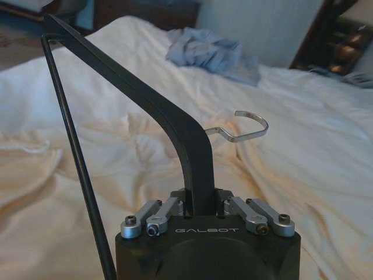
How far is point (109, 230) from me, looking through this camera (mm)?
240 millimeters.
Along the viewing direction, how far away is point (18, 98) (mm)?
392 millimeters.
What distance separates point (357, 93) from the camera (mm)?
1241 millimeters.
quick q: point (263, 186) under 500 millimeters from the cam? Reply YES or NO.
YES.
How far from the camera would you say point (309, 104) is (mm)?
932 millimeters.
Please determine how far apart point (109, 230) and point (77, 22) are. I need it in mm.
3376 millimeters.
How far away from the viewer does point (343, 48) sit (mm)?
2020 millimeters.
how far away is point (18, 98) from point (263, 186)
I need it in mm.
438 millimeters.
